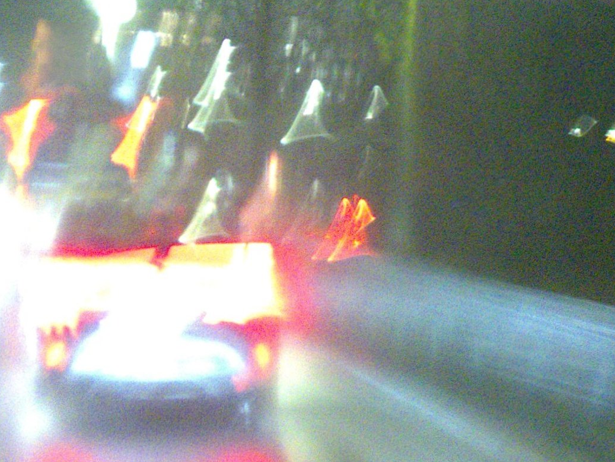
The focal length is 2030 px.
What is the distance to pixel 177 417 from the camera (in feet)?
43.4

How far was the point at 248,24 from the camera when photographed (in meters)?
38.0

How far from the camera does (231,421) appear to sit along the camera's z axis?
1322 centimetres

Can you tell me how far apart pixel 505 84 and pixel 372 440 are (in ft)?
110

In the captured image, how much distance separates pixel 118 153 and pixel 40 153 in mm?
1303

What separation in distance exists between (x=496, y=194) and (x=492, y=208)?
0.57 meters

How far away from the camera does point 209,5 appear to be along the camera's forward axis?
38.1 meters

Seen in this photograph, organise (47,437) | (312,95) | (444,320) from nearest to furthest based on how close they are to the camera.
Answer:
(47,437), (444,320), (312,95)

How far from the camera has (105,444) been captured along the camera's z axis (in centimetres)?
1280

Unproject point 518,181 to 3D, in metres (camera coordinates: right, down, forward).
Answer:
(4.69, -1.09, 45.33)

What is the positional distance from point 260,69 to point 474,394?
74.1ft

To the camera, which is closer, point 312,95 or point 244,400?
point 244,400

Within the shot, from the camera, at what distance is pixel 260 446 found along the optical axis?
13057 millimetres

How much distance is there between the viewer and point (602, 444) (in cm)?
1222

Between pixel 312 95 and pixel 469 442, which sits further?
pixel 312 95

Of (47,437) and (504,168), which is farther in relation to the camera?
(504,168)

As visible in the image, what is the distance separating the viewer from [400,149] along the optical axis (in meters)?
26.2

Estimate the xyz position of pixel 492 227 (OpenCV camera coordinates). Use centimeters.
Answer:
(411, -7, 4539)

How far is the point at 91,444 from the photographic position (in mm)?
13100

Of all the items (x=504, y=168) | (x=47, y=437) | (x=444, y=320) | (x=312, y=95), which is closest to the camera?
(x=47, y=437)

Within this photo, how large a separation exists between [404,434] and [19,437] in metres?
2.53

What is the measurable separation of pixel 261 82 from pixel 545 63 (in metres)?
7.44

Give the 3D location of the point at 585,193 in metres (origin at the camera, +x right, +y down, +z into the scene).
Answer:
(5.67, -0.75, 41.64)
